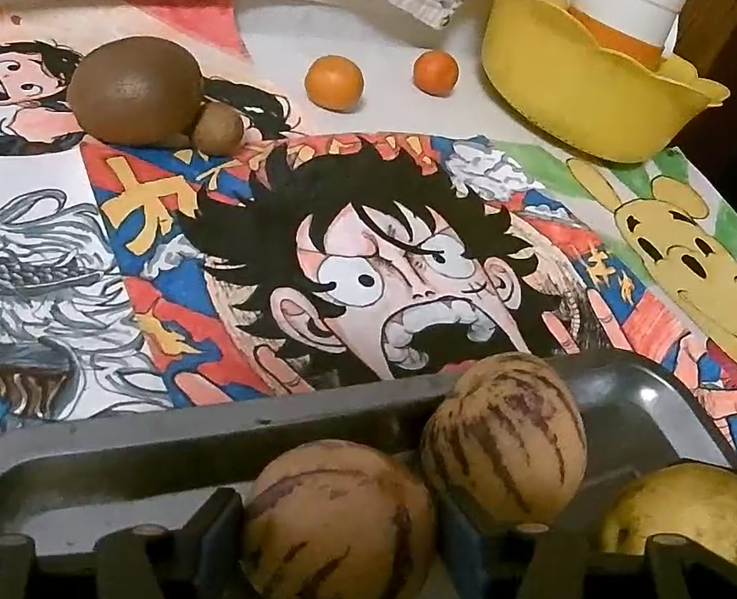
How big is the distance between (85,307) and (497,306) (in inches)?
7.18

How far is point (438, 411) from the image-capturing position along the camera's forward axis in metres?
0.193

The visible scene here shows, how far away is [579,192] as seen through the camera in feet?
1.415

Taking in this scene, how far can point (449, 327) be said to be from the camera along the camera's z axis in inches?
10.66

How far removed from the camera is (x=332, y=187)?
1.022ft

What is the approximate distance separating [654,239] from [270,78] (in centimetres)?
29.2

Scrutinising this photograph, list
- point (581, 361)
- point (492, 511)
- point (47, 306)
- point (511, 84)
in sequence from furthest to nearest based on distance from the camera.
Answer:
point (511, 84) > point (581, 361) > point (47, 306) > point (492, 511)

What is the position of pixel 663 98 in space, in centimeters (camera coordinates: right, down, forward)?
(21.2, -14.7, 40.1)

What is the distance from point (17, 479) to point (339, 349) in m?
0.130

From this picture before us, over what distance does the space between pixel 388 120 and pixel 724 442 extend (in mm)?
280

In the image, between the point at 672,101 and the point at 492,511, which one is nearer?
the point at 492,511

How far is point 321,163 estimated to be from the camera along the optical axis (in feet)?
1.068

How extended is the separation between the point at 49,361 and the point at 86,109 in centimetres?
13.8

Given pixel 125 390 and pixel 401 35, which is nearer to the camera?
pixel 125 390

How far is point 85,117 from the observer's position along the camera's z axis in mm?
266

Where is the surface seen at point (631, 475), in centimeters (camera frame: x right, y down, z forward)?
(11.3, 7.3, 24.3)

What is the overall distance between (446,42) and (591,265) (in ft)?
0.948

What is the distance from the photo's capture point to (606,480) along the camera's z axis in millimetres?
236

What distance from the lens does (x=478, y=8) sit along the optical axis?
0.512 meters

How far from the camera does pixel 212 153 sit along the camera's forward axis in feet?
0.980

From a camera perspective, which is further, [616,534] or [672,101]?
[672,101]

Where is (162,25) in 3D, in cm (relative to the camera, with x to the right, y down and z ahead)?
(-13.6, -18.8, 38.0)

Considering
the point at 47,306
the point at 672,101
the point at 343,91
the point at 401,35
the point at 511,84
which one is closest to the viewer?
the point at 47,306
